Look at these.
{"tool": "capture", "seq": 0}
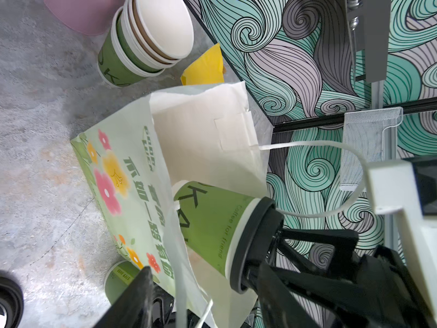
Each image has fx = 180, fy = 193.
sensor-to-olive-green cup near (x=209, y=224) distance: 183 millimeters
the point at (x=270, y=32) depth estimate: 578 millimeters
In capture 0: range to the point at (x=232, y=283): 160 millimeters
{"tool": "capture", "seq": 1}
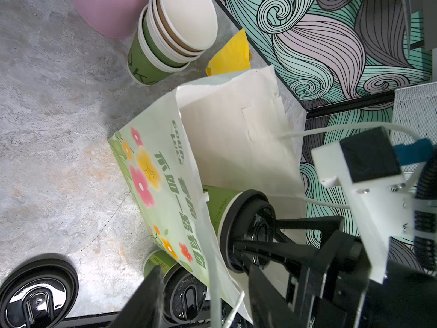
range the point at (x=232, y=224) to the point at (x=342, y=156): 117 millimeters
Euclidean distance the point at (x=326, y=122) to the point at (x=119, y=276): 932 millimeters
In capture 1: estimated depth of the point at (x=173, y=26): 222 millimeters
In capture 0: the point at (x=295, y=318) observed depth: 62 millimeters
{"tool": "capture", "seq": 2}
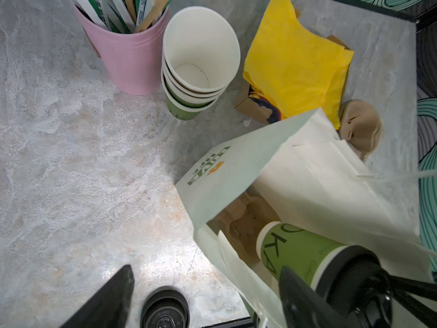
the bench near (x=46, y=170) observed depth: 291 millimeters
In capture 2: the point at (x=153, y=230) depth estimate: 342 millimeters
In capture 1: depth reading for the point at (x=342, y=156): 140 millimeters
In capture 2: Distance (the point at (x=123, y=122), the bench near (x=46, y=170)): 146 millimeters
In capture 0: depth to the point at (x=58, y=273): 263 millimeters
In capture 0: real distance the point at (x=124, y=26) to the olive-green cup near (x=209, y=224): 250 millimeters
